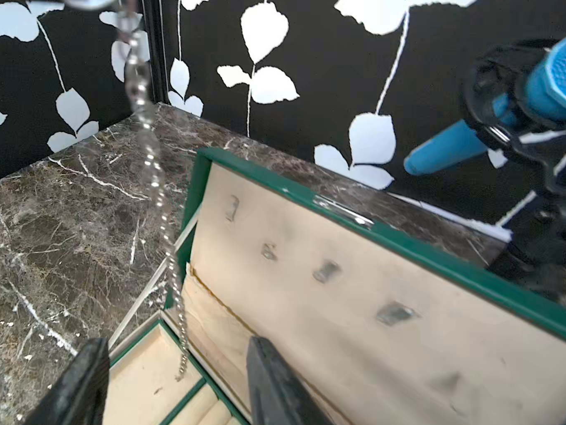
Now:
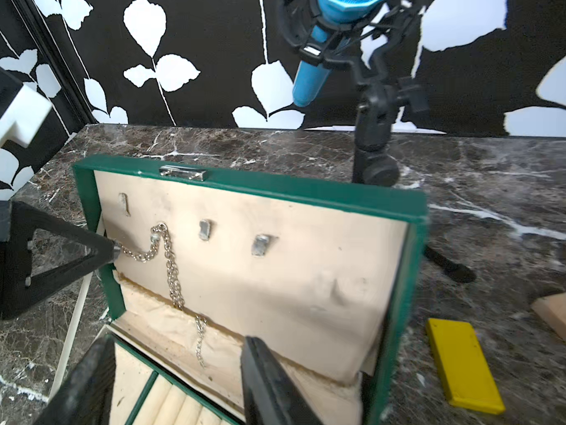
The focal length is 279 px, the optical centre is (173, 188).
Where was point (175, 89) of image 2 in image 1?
[264, 103]
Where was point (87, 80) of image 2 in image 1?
[177, 61]
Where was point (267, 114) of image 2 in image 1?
[353, 163]
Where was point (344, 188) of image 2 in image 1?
[546, 305]
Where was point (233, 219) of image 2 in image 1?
[369, 276]
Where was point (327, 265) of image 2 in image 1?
[475, 369]
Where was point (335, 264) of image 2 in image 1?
[487, 372]
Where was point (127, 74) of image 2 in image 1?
[220, 70]
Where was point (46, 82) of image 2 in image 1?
[139, 48]
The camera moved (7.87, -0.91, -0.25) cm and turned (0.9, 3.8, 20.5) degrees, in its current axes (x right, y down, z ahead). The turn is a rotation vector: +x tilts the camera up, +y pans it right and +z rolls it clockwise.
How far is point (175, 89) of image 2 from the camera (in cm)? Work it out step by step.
In image 1: (264, 103)
Lens distortion: small, but non-square pixels can throw off triangulation
Depth ≈ 59.1 cm
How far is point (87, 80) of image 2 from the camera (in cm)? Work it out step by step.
In image 1: (177, 61)
Lens distortion: small, but non-square pixels can throw off triangulation
Depth ≈ 71.5 cm
